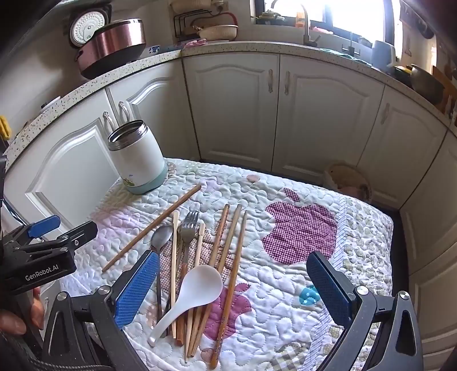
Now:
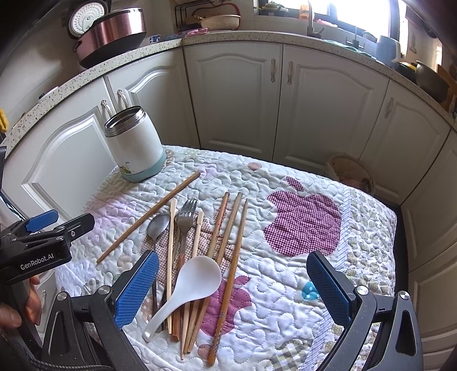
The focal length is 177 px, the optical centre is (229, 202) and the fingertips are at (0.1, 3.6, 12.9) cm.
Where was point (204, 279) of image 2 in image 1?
[206, 286]
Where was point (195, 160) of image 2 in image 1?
[196, 173]
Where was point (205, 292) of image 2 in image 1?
[207, 299]
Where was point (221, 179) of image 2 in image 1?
[221, 191]
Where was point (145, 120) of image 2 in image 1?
[147, 134]
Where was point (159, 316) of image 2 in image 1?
[163, 322]
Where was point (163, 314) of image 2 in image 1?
[168, 320]
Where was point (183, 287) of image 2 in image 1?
[186, 294]
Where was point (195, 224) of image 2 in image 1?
[197, 235]
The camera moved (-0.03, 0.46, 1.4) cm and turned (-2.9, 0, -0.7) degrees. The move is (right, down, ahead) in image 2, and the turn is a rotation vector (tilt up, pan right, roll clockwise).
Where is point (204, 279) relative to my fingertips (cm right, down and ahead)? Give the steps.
Match in image 1: (206, 286)
Lens distortion: small
With the camera's turn undone = (206, 286) rotated by (2.9, 0, 0.7) degrees = (206, 275)
Parallax in y = 275 - 279 = -4 px, too small to triangulate
Depth ≈ 19.0 cm
Right of the camera ≈ -2.9 cm
Down from the camera ≈ 8.9 cm
From the fingertips = (right, down, depth) - fingertips = (-2.9, 8.9, 19.0) - (0.1, 3.6, 12.9) = (-3.0, 5.3, 6.1) cm
Between the fingers? no
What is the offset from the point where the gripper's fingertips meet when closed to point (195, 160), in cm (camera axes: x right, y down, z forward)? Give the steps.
Match in image 1: (196, 173)
Lens distortion: small
With the camera's turn undone = (196, 173) rotated by (2.9, 0, 0.7) degrees = (196, 163)
Parallax in y = 163 - 160 = 3 px, too small to triangulate
Depth ≈ 33.3 cm
Right of the camera ≈ -6.7 cm
Down from the camera ≈ -8.2 cm
From the fingertips = (right, down, depth) - fingertips = (-6.7, -8.2, 33.3) - (0.1, 3.6, 12.9) = (-6.8, -11.8, 20.4) cm
Between the fingers? no
